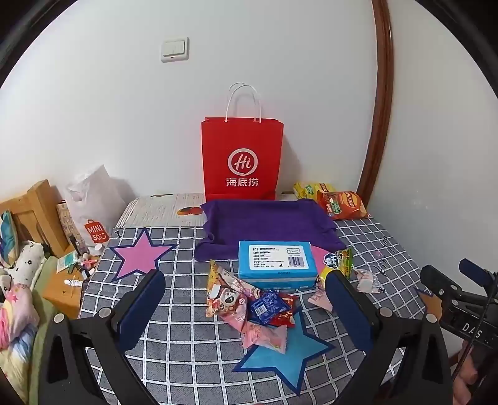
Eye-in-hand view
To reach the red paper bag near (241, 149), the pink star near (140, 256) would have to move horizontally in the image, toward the right.
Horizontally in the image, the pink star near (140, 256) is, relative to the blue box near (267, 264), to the left.
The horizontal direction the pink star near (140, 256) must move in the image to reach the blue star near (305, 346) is right.
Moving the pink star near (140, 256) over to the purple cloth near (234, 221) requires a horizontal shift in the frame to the right.
